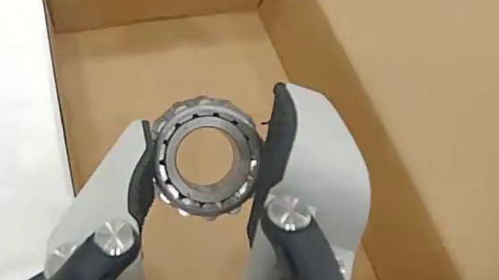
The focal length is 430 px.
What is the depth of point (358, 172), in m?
0.093
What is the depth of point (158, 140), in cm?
12.1
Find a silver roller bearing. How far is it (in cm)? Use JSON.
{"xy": [214, 198], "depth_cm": 12.1}
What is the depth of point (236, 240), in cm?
30.6
